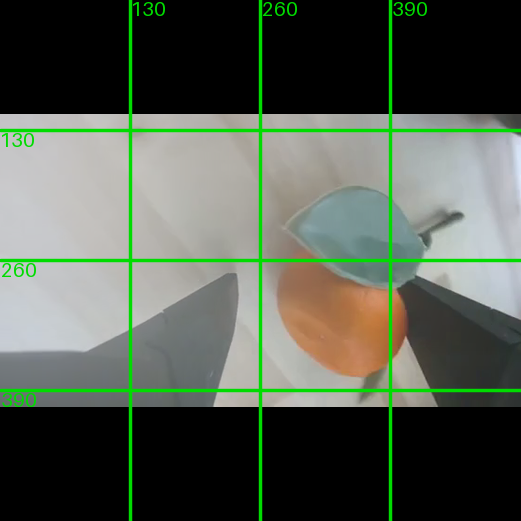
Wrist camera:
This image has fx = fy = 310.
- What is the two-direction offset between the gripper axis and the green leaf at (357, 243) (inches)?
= 0.3 to the right, then 1.0 up
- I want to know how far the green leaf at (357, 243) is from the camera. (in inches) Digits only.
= 3.3
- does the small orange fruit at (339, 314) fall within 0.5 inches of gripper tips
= no
